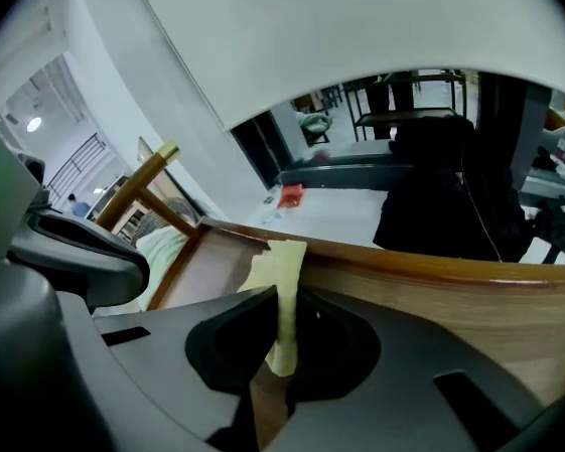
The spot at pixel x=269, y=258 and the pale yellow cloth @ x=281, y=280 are 1.1 in apart.
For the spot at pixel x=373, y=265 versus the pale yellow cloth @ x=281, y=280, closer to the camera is the spot at pixel x=373, y=265.
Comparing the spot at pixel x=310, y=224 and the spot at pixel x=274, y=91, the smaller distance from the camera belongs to the spot at pixel x=274, y=91.
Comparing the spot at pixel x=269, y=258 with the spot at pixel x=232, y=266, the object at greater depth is the spot at pixel x=232, y=266.
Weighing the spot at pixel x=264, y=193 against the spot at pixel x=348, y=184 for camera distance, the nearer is the spot at pixel x=348, y=184.
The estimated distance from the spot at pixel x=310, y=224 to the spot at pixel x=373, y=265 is 17.1 in.
